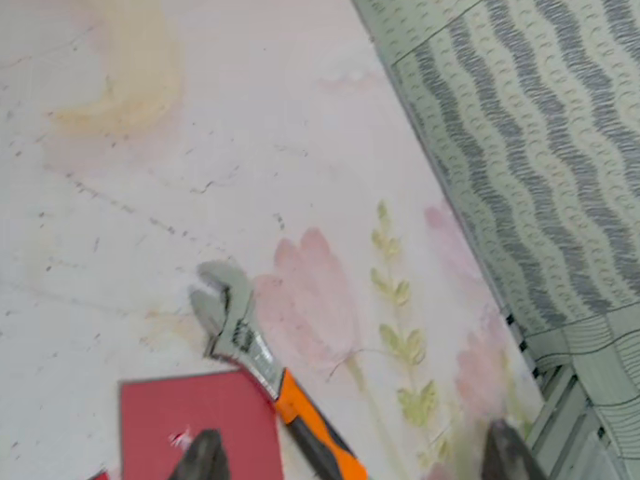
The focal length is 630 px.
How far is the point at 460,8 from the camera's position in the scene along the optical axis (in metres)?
0.702

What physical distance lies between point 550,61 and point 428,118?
0.169 meters

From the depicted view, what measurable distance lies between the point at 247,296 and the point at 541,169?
409 mm

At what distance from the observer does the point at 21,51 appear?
40.2 cm

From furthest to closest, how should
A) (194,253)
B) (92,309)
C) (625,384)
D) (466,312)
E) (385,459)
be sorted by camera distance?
(625,384)
(466,312)
(385,459)
(194,253)
(92,309)

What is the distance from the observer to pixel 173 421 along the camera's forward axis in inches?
15.86

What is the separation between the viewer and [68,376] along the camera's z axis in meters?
0.370

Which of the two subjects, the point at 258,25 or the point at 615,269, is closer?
the point at 258,25

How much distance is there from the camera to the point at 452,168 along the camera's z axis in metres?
0.773

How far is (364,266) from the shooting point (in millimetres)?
564

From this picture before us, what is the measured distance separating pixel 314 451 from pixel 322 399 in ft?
0.138

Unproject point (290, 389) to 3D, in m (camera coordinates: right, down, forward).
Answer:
(-0.019, 0.089, 0.453)

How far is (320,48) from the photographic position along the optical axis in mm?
620

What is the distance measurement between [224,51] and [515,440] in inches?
18.81

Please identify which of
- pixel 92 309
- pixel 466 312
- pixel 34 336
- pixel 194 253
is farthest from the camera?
pixel 466 312

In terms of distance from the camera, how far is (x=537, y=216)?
72.2 cm

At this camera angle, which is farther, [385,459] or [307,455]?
[385,459]

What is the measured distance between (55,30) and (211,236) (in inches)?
6.72

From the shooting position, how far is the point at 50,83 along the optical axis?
0.410m

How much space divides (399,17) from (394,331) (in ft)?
1.267

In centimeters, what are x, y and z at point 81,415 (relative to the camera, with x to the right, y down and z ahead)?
(-12.7, 8.3, 36.9)

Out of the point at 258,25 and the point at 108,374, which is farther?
the point at 258,25

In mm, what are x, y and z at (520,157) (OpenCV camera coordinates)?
(233, -91, 714)
